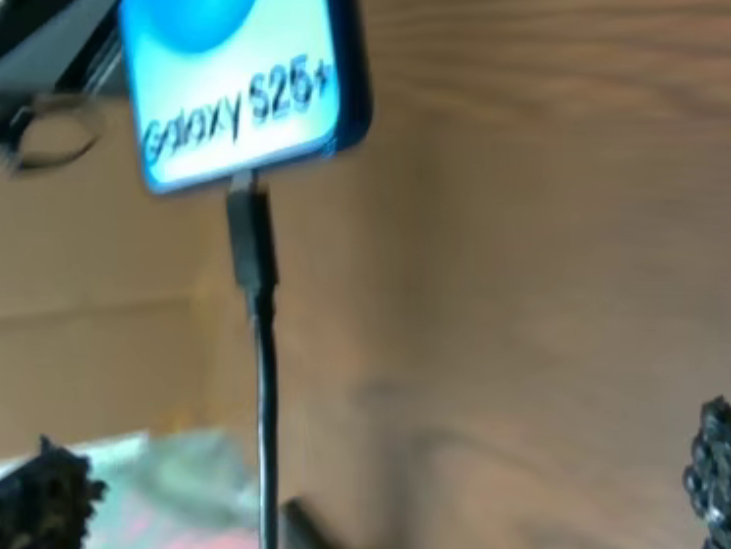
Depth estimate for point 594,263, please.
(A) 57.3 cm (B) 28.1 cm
(B)

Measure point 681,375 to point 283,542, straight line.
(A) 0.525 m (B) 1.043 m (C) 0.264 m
(A)

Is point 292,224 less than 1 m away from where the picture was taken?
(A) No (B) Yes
(B)

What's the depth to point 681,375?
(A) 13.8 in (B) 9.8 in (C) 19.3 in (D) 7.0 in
(B)

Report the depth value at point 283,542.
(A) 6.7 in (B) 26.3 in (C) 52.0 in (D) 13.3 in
(B)

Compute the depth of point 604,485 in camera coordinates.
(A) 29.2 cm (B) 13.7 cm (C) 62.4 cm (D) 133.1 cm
(A)

